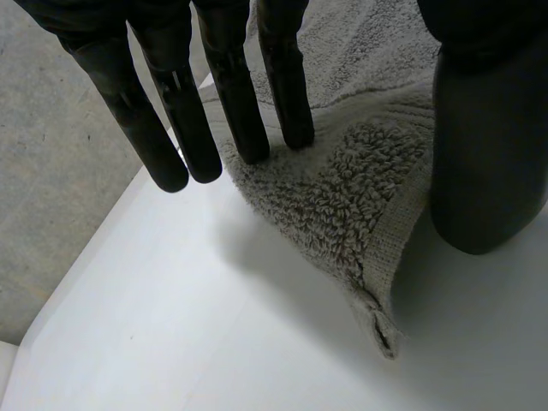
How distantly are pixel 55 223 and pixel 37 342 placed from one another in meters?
0.206

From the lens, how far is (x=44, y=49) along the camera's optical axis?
536mm

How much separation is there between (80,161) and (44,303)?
256 mm

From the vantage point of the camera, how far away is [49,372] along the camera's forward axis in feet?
1.073

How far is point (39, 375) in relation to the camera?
350mm

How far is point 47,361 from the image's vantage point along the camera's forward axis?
35.6 centimetres

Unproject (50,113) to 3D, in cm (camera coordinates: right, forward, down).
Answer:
(-37.0, 55.1, -15.7)

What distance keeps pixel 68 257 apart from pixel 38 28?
37.7cm

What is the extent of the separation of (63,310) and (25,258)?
0.207 meters

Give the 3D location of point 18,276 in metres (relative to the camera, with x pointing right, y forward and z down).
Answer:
(-0.429, 0.557, 0.114)

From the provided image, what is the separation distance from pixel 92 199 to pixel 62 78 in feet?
0.677

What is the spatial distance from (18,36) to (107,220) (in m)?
0.314

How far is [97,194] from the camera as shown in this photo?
602mm

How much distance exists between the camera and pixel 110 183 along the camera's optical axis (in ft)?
2.000

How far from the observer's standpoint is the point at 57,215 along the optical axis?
1.884ft

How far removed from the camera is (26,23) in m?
0.521

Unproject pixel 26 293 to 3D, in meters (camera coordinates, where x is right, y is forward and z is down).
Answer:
(-0.422, 0.565, 0.144)

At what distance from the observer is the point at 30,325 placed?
0.561m
